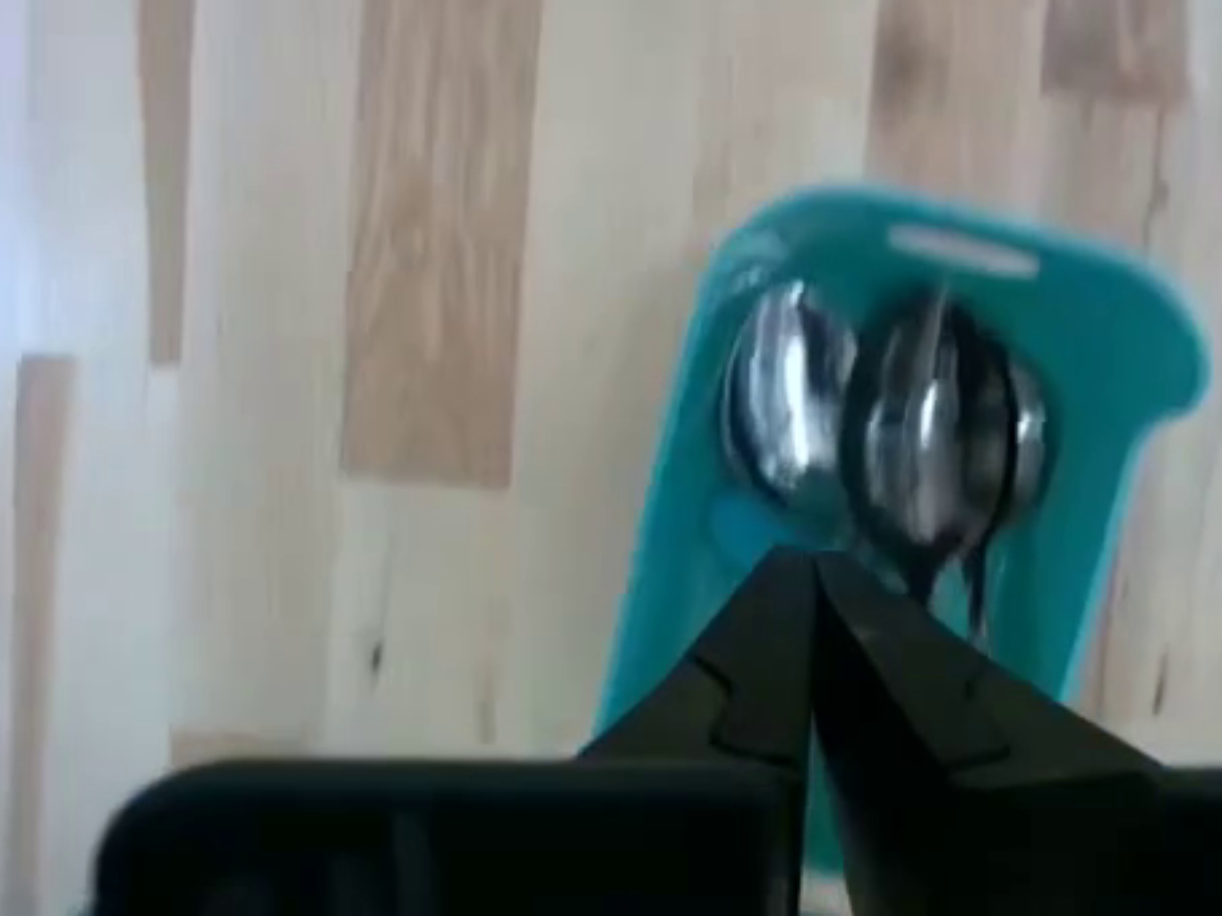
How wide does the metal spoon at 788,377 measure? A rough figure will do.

~28mm.

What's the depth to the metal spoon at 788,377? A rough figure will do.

~205mm.

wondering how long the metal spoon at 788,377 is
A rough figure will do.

~53mm.

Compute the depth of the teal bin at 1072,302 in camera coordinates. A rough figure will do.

~184mm.

